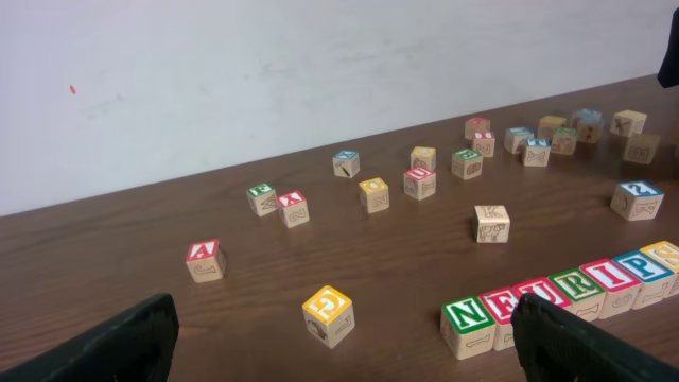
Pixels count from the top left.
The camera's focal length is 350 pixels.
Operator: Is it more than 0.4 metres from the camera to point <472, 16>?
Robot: Yep.
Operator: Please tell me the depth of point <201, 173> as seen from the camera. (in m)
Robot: ~0.597 metres.
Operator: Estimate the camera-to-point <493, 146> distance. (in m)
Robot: ~0.514 metres.
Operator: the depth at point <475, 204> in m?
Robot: ~0.421 metres.
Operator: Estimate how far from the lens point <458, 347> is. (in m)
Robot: ~0.246 metres.
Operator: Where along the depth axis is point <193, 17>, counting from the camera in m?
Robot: ~0.493 metres.
